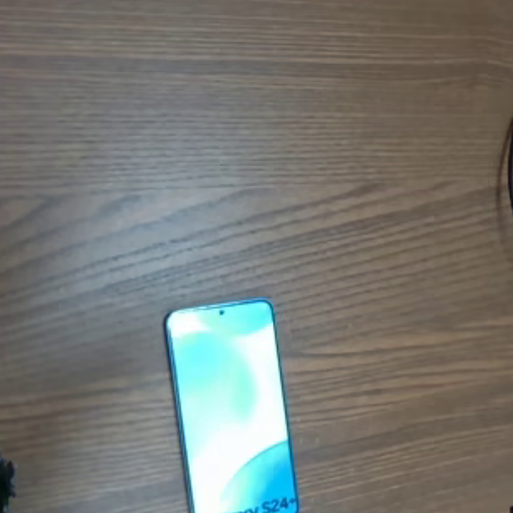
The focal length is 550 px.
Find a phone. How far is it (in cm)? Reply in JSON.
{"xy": [223, 334], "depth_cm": 36.9}
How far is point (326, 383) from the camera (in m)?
0.405
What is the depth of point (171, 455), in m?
0.362
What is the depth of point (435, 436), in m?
0.438
